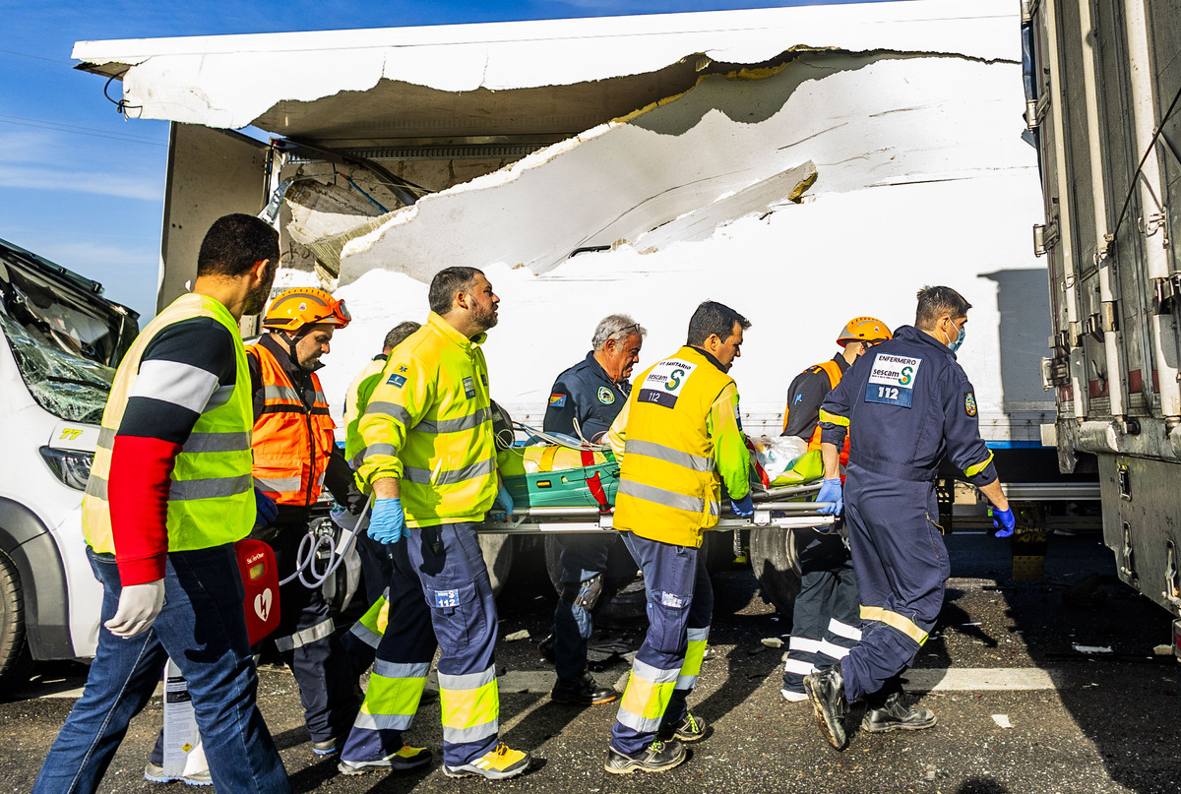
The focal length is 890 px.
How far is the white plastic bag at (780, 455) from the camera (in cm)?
434.4
